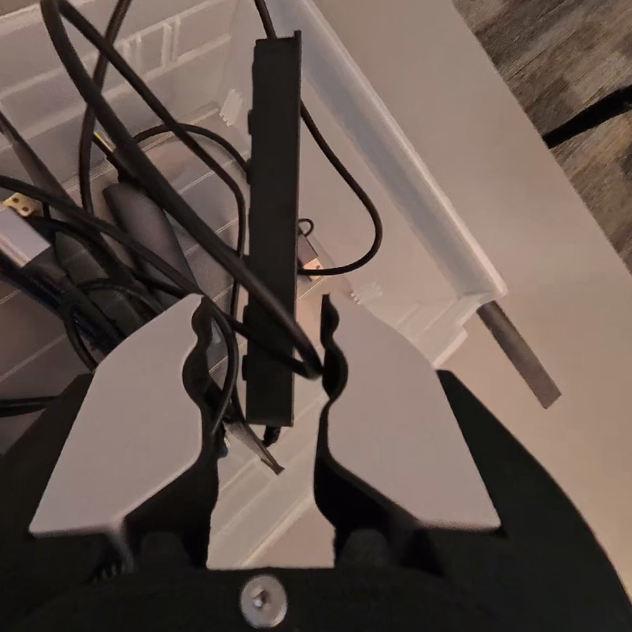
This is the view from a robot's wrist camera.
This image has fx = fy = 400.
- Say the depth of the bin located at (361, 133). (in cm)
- 21.2 centimetres.
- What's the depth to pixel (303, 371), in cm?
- 16.1 centimetres.
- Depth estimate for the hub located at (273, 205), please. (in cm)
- 17.0 centimetres.
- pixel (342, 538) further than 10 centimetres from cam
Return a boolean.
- True
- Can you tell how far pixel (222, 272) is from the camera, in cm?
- 25.9 centimetres.
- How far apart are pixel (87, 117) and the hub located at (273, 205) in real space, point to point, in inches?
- 3.6 inches.
